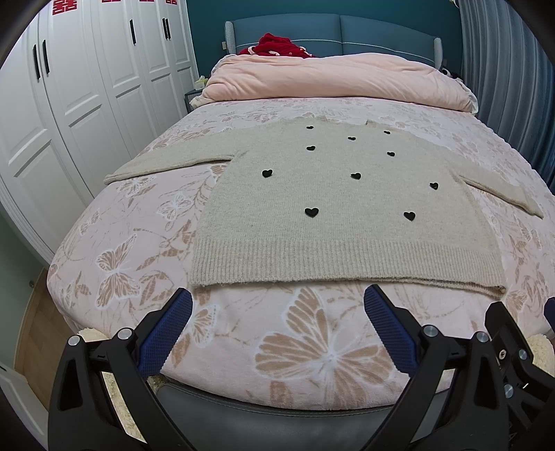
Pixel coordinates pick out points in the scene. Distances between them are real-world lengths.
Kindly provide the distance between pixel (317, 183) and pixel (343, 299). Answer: about 0.205 m
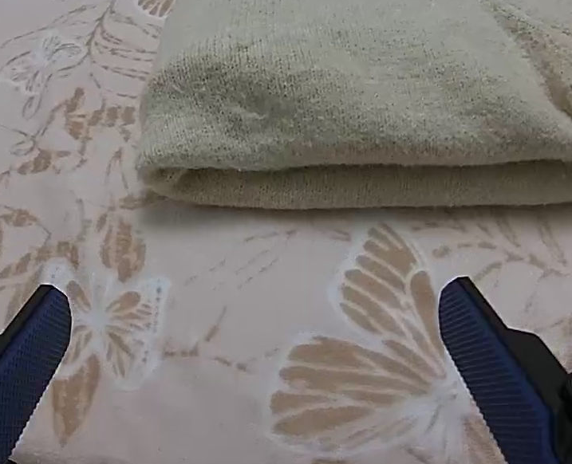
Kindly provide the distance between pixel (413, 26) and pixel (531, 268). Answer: about 0.126 m
